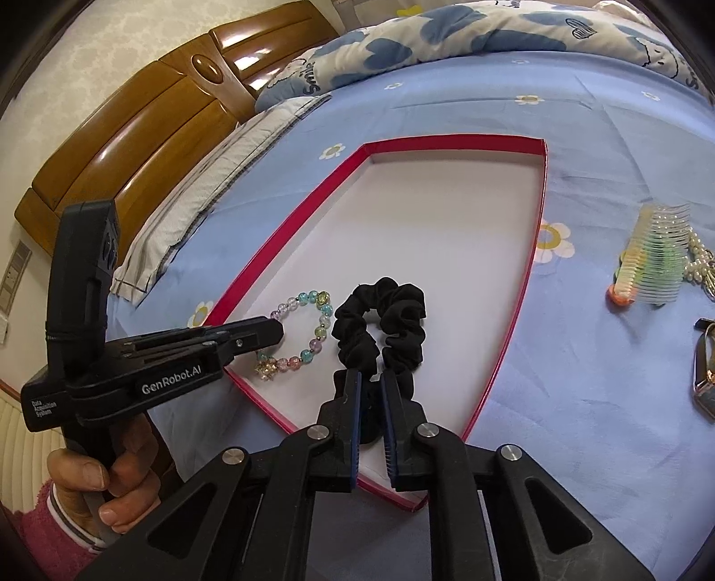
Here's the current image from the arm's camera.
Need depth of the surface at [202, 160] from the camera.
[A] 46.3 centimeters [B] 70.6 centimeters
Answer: B
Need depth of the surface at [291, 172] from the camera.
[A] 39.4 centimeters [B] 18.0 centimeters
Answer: A
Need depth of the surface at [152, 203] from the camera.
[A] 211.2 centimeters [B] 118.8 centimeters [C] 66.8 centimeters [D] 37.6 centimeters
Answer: C
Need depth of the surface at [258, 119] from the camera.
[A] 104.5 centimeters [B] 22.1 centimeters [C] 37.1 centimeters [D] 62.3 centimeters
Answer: D
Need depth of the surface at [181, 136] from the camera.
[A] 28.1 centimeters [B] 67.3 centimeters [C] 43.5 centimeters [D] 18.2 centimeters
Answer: B
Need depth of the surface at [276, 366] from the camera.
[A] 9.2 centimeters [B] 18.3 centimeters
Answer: B
